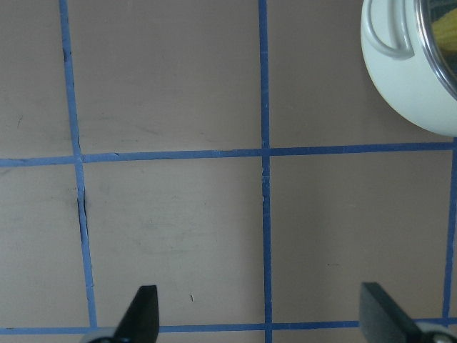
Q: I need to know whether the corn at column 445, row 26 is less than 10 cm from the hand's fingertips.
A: Nope
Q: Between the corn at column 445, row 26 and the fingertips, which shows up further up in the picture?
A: The corn at column 445, row 26
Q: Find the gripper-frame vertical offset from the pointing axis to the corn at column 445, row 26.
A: Up: 18.1 cm
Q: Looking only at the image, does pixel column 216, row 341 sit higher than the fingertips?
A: Nope
